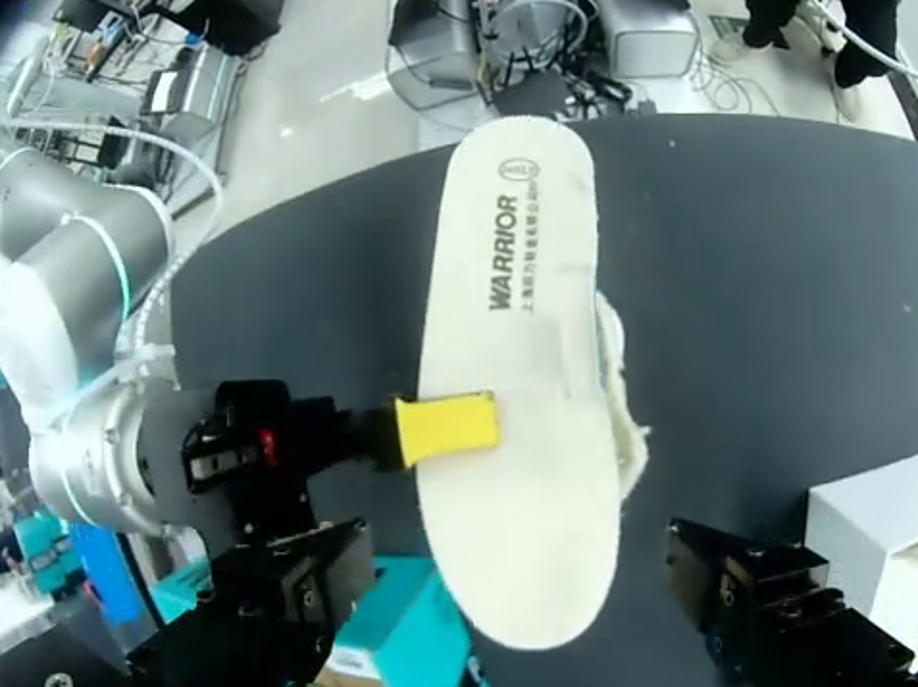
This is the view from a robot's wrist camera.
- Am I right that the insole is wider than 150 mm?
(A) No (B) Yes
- (A)
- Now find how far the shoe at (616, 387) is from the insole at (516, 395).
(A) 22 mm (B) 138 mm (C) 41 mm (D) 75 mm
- (B)
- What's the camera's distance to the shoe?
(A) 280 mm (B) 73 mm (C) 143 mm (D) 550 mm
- (A)
